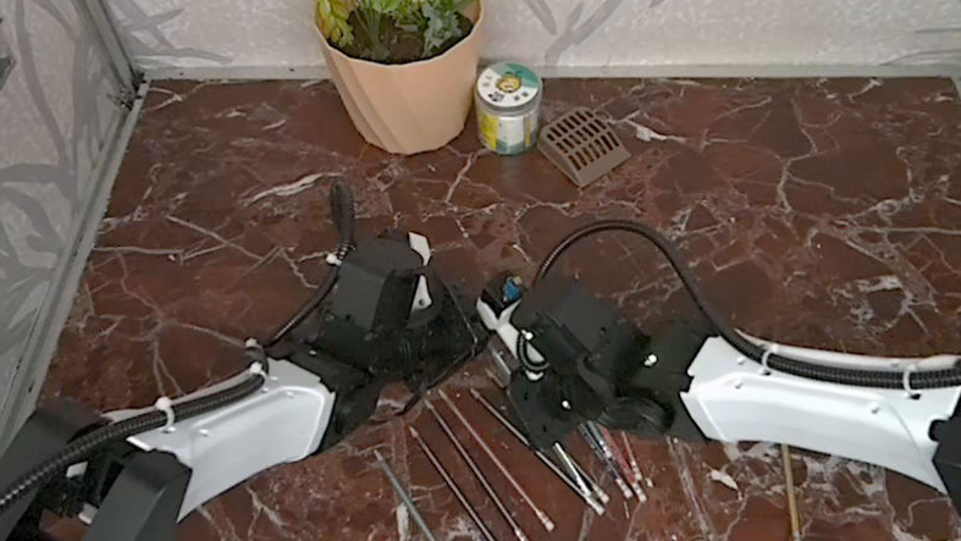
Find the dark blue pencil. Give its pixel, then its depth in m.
(459, 498), 0.866 m
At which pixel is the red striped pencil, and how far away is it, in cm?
(497, 463), 88.7 cm
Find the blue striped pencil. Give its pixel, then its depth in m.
(493, 501), 0.865 m
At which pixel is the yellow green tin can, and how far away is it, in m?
(508, 95), 1.092 m
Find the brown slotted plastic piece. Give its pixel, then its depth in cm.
(583, 145), 112.4 cm
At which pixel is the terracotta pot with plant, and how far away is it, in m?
(398, 27), 1.059 m
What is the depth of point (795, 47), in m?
1.250
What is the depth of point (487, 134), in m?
1.127
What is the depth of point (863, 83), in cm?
122.9
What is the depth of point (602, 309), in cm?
68.6
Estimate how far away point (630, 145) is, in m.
1.153
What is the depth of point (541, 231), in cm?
107.5
